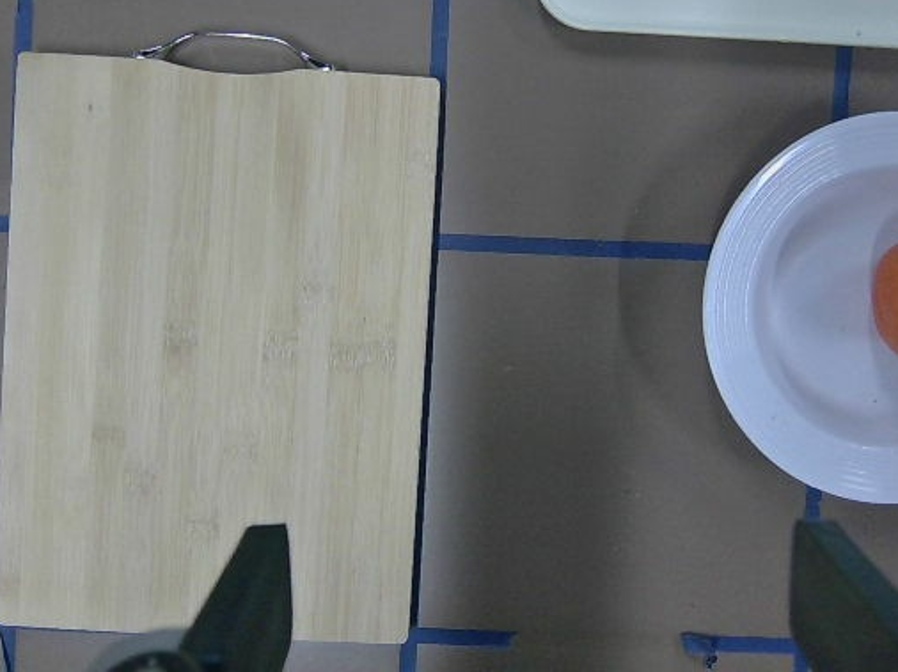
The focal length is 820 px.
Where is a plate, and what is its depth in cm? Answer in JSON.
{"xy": [877, 428], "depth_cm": 48.0}
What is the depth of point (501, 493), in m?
0.494
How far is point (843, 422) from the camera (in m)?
0.479
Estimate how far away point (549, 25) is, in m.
0.483
